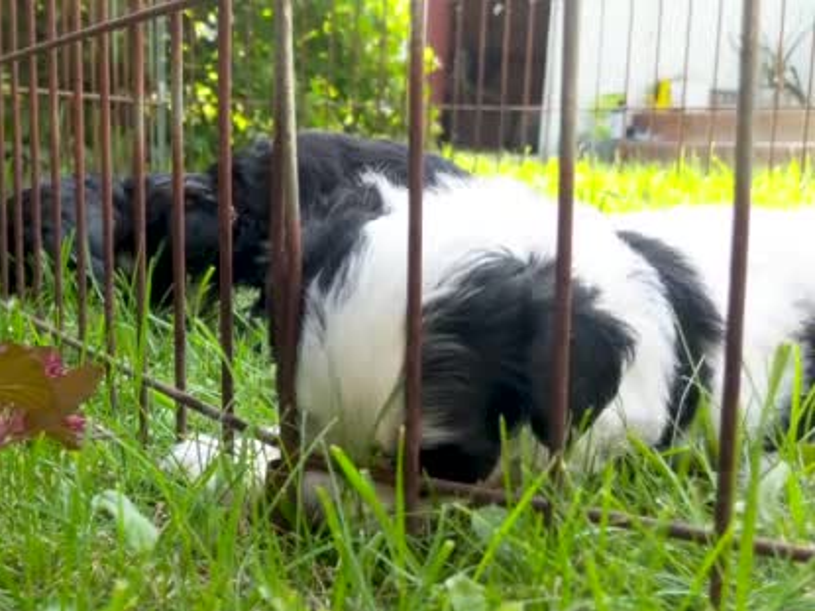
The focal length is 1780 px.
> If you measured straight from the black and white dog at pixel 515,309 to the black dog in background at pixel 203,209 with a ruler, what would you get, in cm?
Best guess: 85.4cm.
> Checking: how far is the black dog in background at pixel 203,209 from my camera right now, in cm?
Depth: 175.2cm.
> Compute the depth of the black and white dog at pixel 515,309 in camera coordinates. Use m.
Depth: 0.923m.
